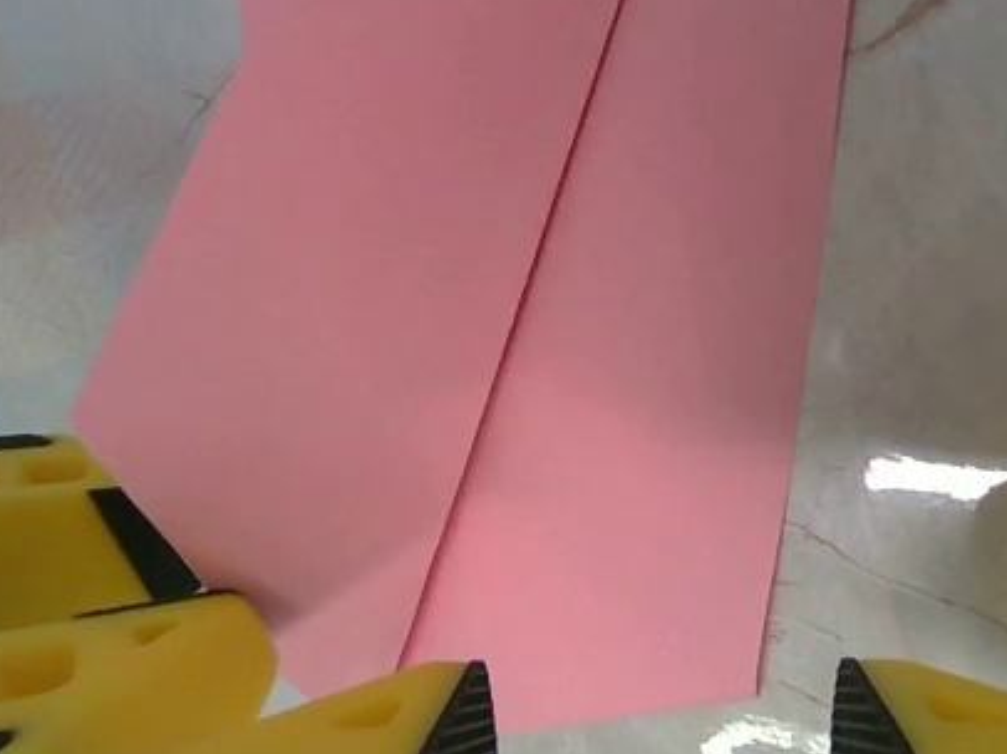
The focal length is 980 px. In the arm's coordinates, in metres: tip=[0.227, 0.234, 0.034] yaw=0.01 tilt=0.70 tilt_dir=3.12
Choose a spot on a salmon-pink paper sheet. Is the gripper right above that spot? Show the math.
Salmon-pink paper sheet: at (611, 546)
Spot straight below the gripper: (806, 574)
Error right in the picture ≈ -0.030 m
Error up in the picture ≈ -0.010 m (measured parallel to the ground, though from here the point appears above the landing spot)
Picture right, in the arm's axes = (cos(yaw), sin(yaw)) = (cos(0.01), sin(0.01)) = (1.000, 0.010)
Picture up, in the arm's axes = (-sin(yaw), cos(yaw)) = (-0.010, 1.000)
Move = error right · picture right + error up · picture up = -0.030 · (1.000, 0.010) + (-0.010) · (-0.010, 1.000) = (-0.030, -0.010) m
New position = tip + move = (0.227, 0.234) + (-0.030, -0.010) = (0.197, 0.224) m
Distance to move = √((-0.030)² + (-0.010)²) = 0.032 m
Lined up (within 0.02 m)? 0.032 ≥ 0.02, so no
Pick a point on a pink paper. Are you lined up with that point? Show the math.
Pink paper: at (291, 385)
Spot straight below the gripper: (806, 574)
Error right in the picture ≈ -0.077 m
Error up in the picture ≈ 0.007 m
Picture right, in the arm's axes = (cos(yaw), sin(yaw)) = (cos(0.01), sin(0.01)) = (1.000, 0.010)
Picture up, in the arm's axes = (-sin(yaw), cos(yaw)) = (-0.010, 1.000)
Move = error right · picture right + error up · picture up = -0.077 · (1.000, 0.010) + 0.007 · (-0.010, 1.000) = (-0.077, 0.006) m
New position = tip + move = (0.227, 0.234) + (-0.077, 0.006) = (0.150, 0.240) m
Distance to move = √((-0.077)² + 0.006²) = 0.077 m
Lined up (within 0.02 m)? 0.077 ≥ 0.02, so no
